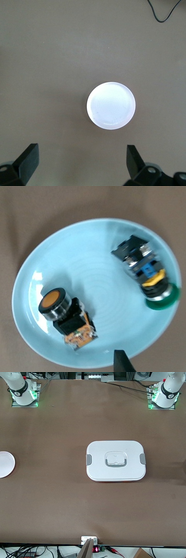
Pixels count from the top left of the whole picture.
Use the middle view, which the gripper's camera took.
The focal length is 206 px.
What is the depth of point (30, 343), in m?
0.238
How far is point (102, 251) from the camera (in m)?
0.216
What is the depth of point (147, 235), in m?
0.199
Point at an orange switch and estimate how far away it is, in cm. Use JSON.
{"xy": [65, 318], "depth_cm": 21.6}
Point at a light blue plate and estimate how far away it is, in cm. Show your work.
Location: (108, 291)
Edges: (15, 322), (177, 263)
Apparent span = √((177 − 15)² + (322 − 263)²) = 172 px
Physical span ≈ 18.2 cm
Depth = focal length × physical span ÷ apparent span = 206 × 18.2 ÷ 172 = 21.8 cm
